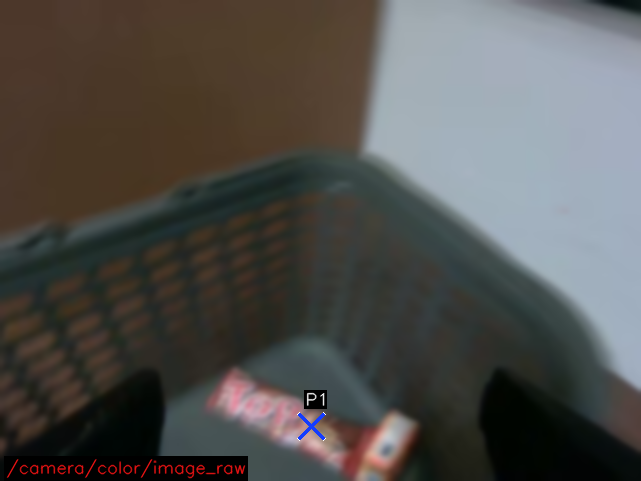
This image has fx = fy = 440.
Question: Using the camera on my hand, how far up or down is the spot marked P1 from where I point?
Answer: Down 11.8 inches.

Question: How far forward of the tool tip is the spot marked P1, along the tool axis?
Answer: 9.8 inches.

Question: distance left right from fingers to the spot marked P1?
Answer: Left 0.2 inches.

